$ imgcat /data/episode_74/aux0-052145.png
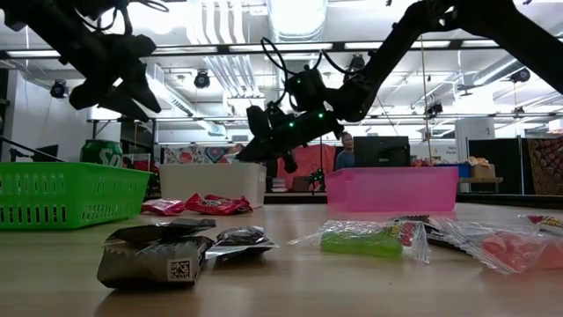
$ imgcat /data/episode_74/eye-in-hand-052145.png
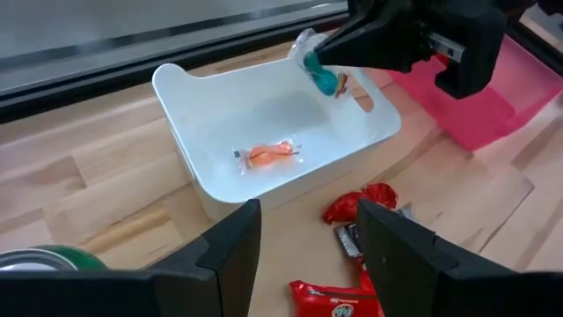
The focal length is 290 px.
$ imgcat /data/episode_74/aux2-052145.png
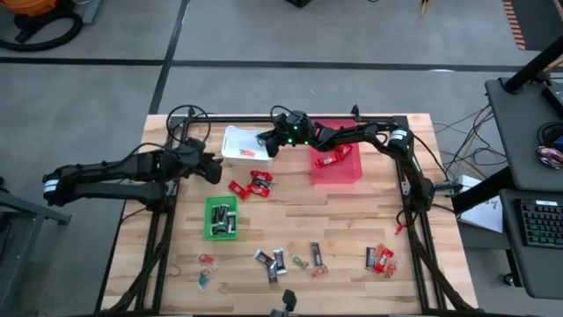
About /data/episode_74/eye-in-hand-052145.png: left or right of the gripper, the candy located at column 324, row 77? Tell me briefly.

Right, judging by the image.

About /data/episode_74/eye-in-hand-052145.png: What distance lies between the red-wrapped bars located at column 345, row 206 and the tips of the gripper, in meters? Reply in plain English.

About 0.171 meters from the red-wrapped bars located at column 345, row 206.

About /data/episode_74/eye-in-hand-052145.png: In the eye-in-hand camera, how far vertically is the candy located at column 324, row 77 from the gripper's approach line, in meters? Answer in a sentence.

Nudge it 0.037 meters up.

